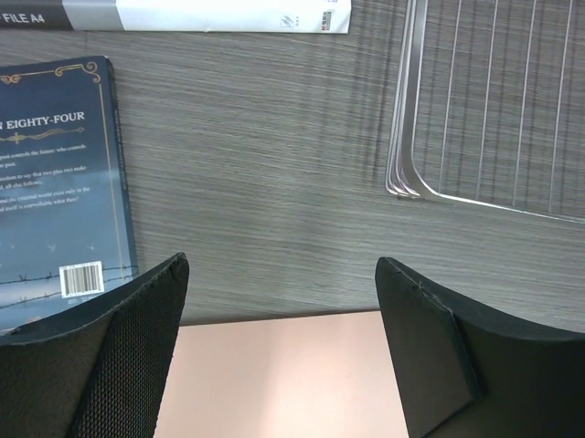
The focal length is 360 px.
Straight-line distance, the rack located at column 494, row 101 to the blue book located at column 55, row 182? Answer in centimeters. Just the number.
35.8
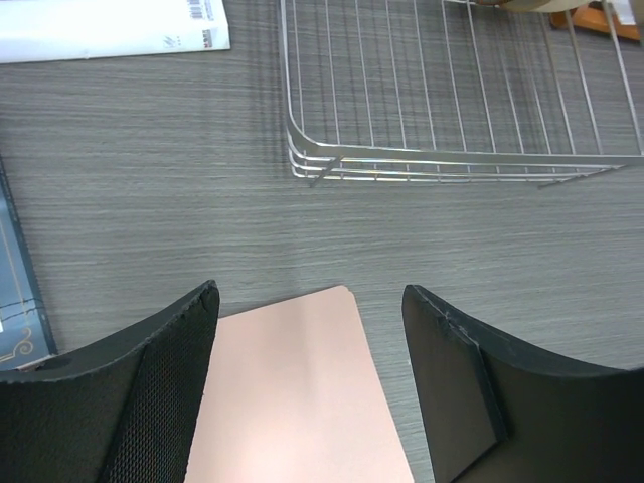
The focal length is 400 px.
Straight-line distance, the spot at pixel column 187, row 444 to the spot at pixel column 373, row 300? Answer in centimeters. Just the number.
23.3
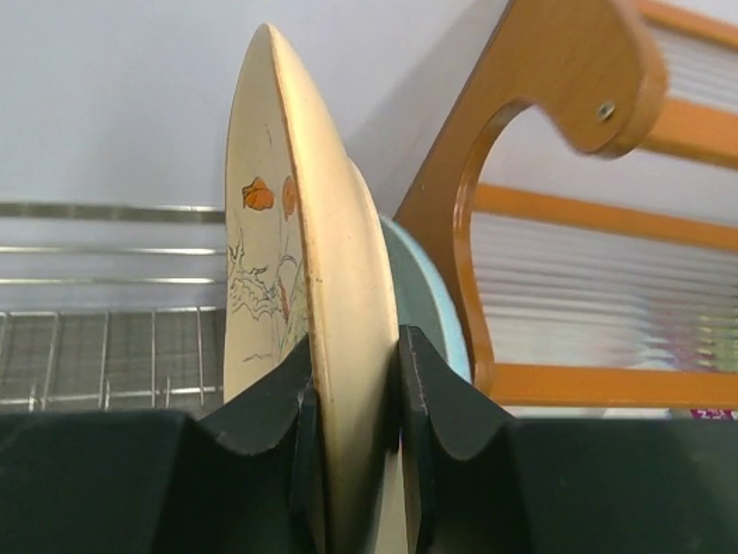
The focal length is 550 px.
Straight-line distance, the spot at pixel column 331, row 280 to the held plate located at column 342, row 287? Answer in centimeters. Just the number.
0.4
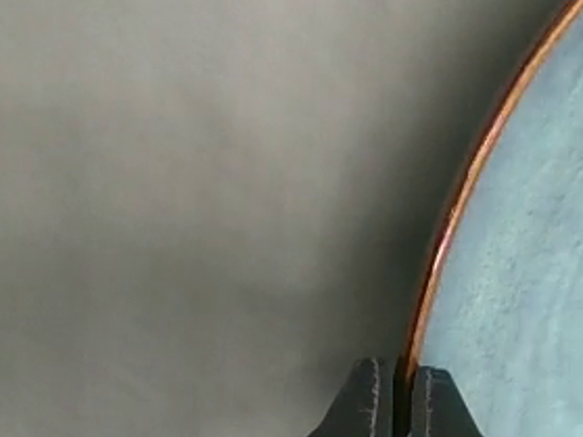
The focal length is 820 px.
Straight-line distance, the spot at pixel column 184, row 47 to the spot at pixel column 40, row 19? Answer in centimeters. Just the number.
2.2
